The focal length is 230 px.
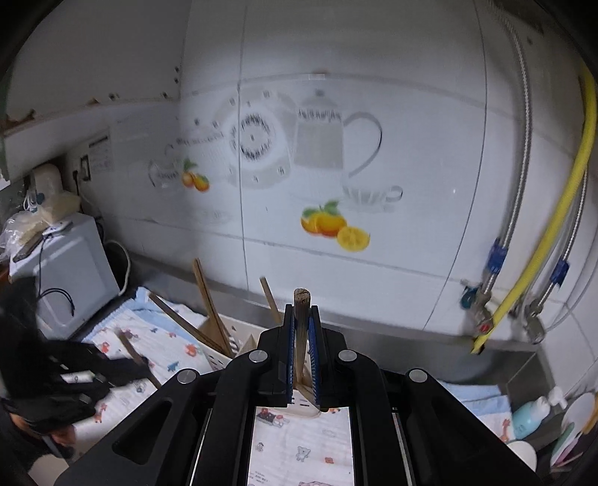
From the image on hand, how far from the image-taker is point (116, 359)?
0.14m

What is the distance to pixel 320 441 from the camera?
0.27m

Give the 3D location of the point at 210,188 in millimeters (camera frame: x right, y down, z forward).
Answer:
(-144, -108, 350)

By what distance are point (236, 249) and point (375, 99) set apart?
0.32m

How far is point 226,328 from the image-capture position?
337mm

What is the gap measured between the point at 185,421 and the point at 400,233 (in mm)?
302

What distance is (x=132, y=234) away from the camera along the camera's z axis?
0.49 m

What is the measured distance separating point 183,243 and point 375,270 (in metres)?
0.37

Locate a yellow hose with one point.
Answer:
(552, 224)

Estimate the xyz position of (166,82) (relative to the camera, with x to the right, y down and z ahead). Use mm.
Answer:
(-211, -276, 244)

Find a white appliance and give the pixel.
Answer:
(71,269)

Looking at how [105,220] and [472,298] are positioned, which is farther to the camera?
[105,220]

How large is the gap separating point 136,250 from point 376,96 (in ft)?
2.10

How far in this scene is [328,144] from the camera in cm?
26.3

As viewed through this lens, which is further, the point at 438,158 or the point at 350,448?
the point at 350,448

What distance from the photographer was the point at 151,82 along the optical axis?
0.715 feet

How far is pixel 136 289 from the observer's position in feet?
1.80

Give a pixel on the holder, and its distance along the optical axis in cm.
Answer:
(217, 359), 28.7 cm

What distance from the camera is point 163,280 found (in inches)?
18.85

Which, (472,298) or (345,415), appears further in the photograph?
(345,415)
